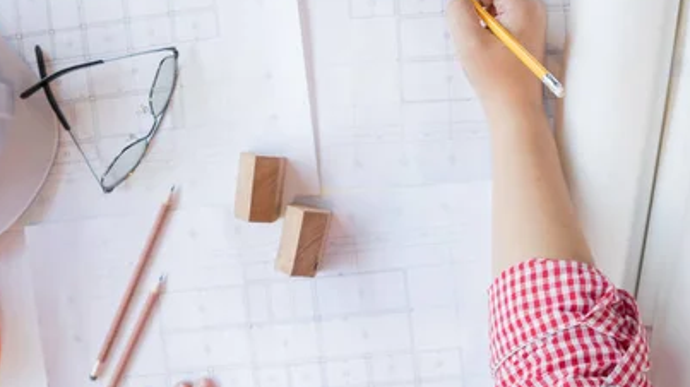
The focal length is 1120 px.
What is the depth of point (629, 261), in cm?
93.9
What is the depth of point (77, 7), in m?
1.008
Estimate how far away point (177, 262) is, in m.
1.027
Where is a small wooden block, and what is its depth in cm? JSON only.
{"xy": [302, 240], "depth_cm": 97.4}
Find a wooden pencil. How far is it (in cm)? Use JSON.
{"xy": [132, 286], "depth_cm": 102.9}
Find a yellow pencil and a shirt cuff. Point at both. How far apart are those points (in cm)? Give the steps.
Yellow pencil: pixel (500, 33), depth ≈ 92.3 cm
Shirt cuff: pixel (555, 305), depth ≈ 85.4 cm
Gap in the image plane ≈ 22.0 cm
Depth gap = 92.3 - 85.4 = 6.9 cm
Distance = √(gap in the image plane² + depth gap²) = √(22.0² + 6.9²) = 23.1 cm
